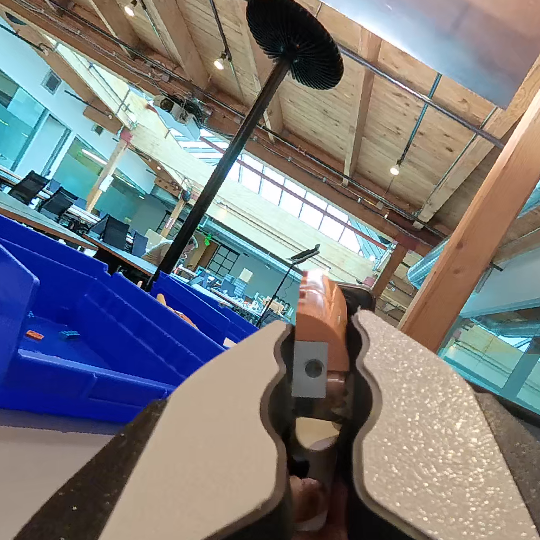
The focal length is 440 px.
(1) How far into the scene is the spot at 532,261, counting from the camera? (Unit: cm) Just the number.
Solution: 455.7
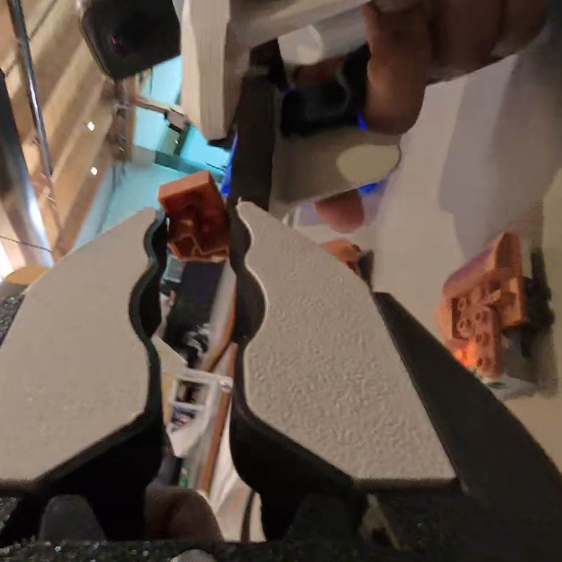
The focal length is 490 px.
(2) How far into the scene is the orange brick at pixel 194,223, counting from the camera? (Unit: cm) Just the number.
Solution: 13.5
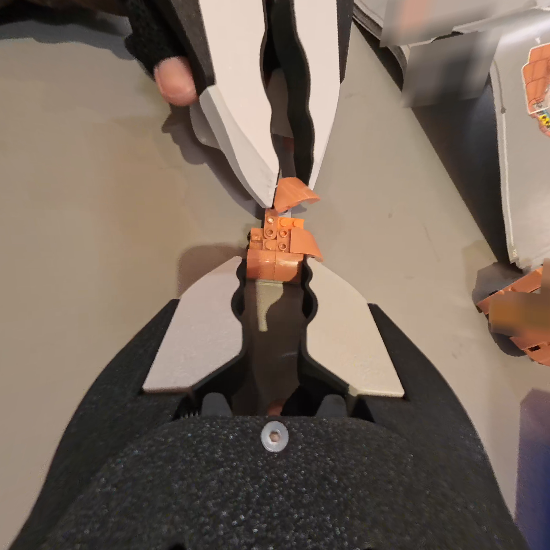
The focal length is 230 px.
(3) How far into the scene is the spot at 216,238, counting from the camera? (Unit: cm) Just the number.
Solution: 14.9
